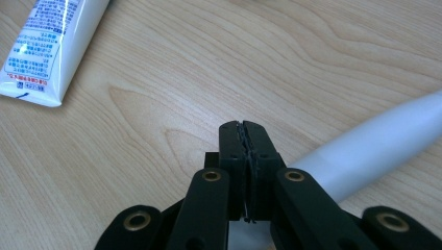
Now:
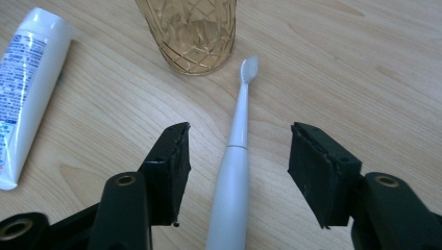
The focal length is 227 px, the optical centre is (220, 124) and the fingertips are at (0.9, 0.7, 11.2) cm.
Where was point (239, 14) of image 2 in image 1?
out of view
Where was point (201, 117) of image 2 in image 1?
[280, 37]
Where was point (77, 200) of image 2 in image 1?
[127, 124]
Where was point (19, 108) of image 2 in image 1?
[69, 18]
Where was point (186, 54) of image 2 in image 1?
out of view
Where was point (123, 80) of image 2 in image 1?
[182, 3]
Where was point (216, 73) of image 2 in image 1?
out of view
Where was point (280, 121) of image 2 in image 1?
[389, 41]
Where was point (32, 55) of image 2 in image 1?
out of view
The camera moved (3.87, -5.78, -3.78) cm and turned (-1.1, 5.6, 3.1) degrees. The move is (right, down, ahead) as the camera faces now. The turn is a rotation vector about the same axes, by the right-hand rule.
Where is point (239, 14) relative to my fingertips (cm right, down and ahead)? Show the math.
Same point in image 1: out of view, so can't triangulate
Depth ≈ 23.7 cm
Right of the camera = (x − centre x) × depth / focal length = (239 − 220) × 23.7 / 227 = 2.0 cm
Down from the camera = (y − centre y) × depth / focal length = (14 − 124) × 23.7 / 227 = -11.5 cm
Offset = (right, down, depth) − fingertips = (2.0, -11.5, 23.7) − (0.9, 0.7, 11.2) = (1.1, -12.2, 12.5) cm
Between the fingers? no
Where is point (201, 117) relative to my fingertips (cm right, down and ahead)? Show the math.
Same point in image 1: (280, 37)
Lens distortion: small
With the camera's turn undone = (280, 37) rotated by (1.1, -5.6, -3.1) degrees = (252, 31)
Disparity in y = 31 − 117 = -86 px
Pixels from centre = 31 − 124 = -93 px
Depth = (focal length × move down − pixels from centre × move ahead) / disparity = (227 × (-5.78) − (-93) × (-3.78)) / (-86) = (-1312.06 − 351.54) / (-86) = -1663.6 / (-86) = 19.3 cm
Right of the camera = (x − centre x) × depth / focal length = (201 − 220) × 19.3 / 227 = -1.6 cm
Down from the camera = (y − centre y) × depth / focal length = (117 − 124) × 19.3 / 227 = -0.6 cm
Offset = (right, down, depth) − fingertips = (-1.6, -0.6, 19.3) − (0.9, 0.7, 11.2) = (-2.5, -1.3, 8.1) cm
Between the fingers? no
